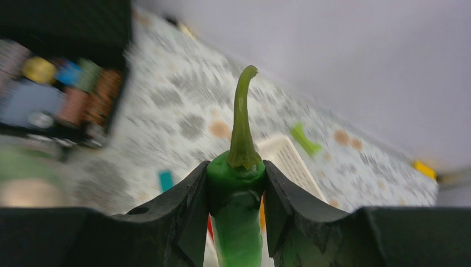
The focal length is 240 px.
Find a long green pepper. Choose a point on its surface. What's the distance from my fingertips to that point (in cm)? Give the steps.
Where the fingertips would meet: at (236, 165), depth ≈ 14.9 cm
Long green pepper: at (236, 169), depth ≈ 11.7 cm
Forward = object depth − fingertip depth = 11.7 − 14.9 = -3.2 cm
Right of the fingertips ≈ 0.0 cm
Down from the fingertips ≈ -0.2 cm
Straight-line distance = √(forward² + right² + down²) = √((-3.2)² + 0.0² + (-0.2)²) = 3.2 cm
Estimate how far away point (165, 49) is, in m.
0.594
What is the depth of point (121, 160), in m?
0.470
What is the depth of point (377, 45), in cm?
41.7
